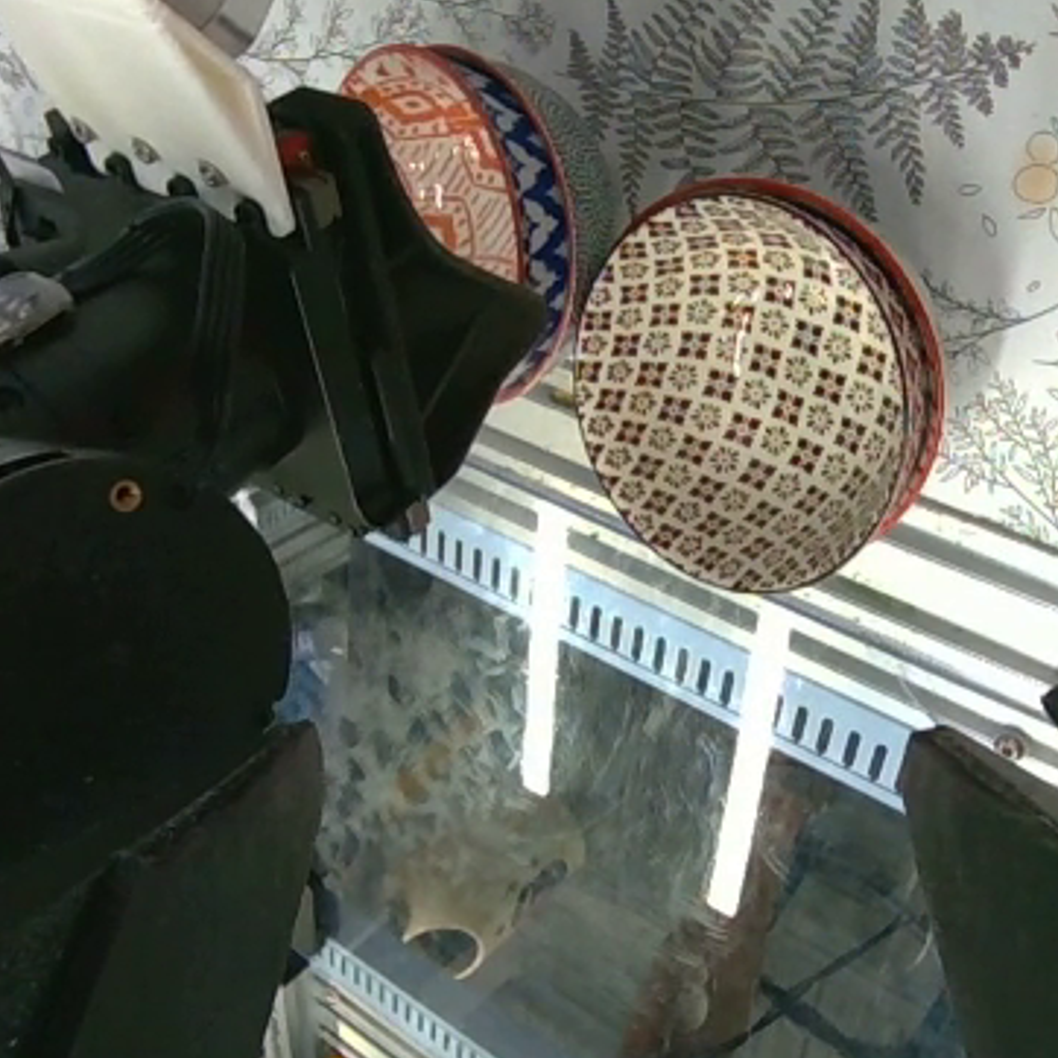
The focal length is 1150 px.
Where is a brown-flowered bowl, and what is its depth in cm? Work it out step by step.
Pixel: (737, 372)
Endpoints: (614, 250), (875, 534)
Apparent size = sqrt((875 - 614)^2 + (534 - 250)^2) = 386 px
Actual size: about 11.2 cm
Distance = focal length * actual size / apparent size = 1150 * 11.2 / 386 = 33.4 cm
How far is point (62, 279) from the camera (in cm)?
21.8
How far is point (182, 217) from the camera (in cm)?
22.3
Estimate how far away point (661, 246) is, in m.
0.33
